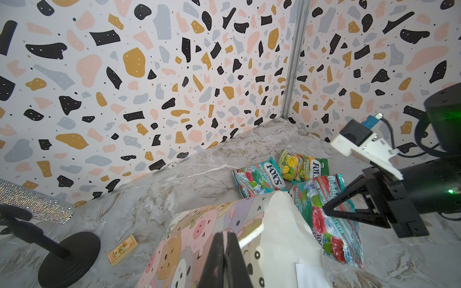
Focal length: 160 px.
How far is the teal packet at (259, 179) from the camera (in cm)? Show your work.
Real span ≈ 14.3 cm
Edges: (238, 187), (280, 173)
Span in pixels = √((280 − 238)² + (187 − 173)²) = 44 px
Depth = focal length × real span ÷ span in pixels = 160 × 14.3 ÷ 44 = 52.0 cm
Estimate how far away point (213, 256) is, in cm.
7.5
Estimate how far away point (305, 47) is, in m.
0.67
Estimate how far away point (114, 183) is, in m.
0.55
